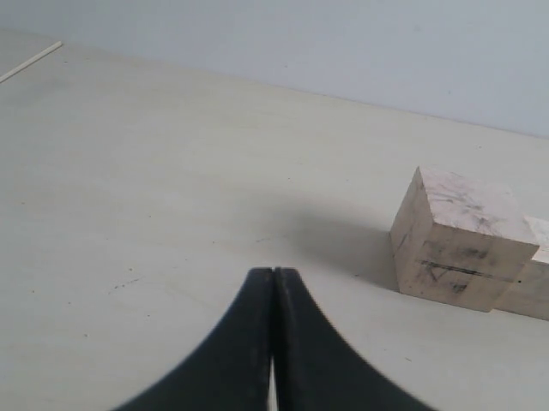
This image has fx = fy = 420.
> The largest cube at pixel (461,239) — depth?
[A] 304 millimetres
[B] 618 millimetres
A
> the camera and the point at (373,34) more than 300 millimetres apart?
[A] No
[B] Yes
B
> How much distance lies between the largest cube at pixel (461,239) and the point at (373,34), point to point?
[A] 395 millimetres
[B] 235 millimetres
A
> quick check: the point at (17,365) or the point at (190,128) closer to cam?
[A] the point at (17,365)
[B] the point at (190,128)
A
> depth from camera for the point at (360,328)
[A] 313 millimetres
[B] 855 millimetres
[C] 1415 millimetres
[D] 517 millimetres
A
> Which one is closer to the lens, the point at (405,144) or the point at (329,303), in this image?
[A] the point at (329,303)
[B] the point at (405,144)
A
> Give the 3D distance separating the point at (360,328) and the point at (405,144).
[A] 873 millimetres
[B] 533 millimetres
[C] 326 millimetres
C
